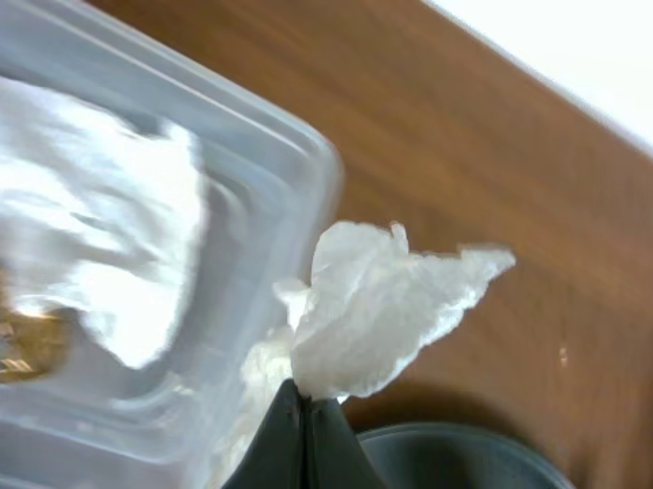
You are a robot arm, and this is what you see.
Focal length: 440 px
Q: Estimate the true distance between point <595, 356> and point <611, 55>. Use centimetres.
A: 24.0
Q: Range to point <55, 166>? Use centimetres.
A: 23.4
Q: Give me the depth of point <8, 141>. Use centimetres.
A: 22.6
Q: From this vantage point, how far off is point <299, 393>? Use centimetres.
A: 8.9
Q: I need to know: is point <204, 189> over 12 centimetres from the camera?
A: Yes
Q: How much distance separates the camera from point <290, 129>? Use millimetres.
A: 303
